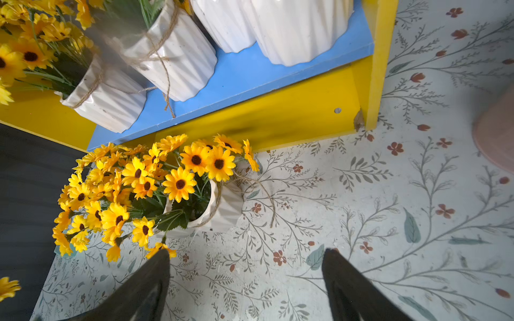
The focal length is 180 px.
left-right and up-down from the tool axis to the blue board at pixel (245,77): 7 mm to the left; 72 mm up
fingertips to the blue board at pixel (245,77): 180 mm
